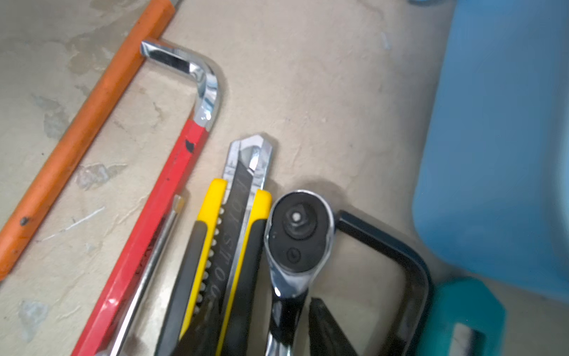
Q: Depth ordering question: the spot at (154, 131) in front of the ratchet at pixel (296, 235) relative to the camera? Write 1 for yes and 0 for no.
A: 0
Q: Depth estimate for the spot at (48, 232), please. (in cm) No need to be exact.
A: I'd estimate 11 centimeters.
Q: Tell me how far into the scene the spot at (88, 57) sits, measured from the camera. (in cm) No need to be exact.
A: Around 13 centimeters.
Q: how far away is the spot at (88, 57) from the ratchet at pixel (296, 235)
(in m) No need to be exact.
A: Estimated: 0.15 meters.
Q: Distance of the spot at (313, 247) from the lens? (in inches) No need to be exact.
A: 3 inches from the camera.
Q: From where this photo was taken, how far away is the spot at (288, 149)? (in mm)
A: It's 115 millimeters away.
